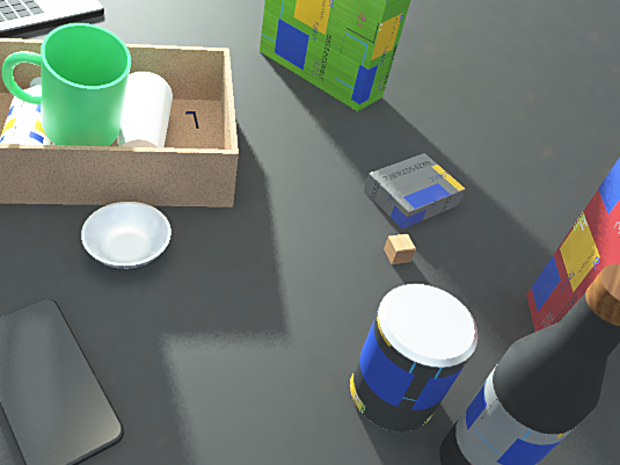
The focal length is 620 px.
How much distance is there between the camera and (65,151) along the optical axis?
1.925 feet

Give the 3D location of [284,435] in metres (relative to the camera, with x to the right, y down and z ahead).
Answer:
(-0.021, 0.165, 0.503)

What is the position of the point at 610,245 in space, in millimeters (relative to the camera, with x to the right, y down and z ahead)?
(237, 10, 519)

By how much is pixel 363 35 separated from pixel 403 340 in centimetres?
44.7

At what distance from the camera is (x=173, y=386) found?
1.689ft

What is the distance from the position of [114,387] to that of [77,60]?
336mm

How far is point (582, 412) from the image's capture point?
0.399 m

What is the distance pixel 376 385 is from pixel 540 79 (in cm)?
65.2

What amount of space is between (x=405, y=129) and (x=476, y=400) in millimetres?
445

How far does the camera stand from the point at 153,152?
1.981 feet

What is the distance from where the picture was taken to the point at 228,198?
0.664 meters

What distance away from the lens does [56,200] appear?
63.0 cm

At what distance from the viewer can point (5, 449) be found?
0.454 metres

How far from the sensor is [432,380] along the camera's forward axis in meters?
0.460
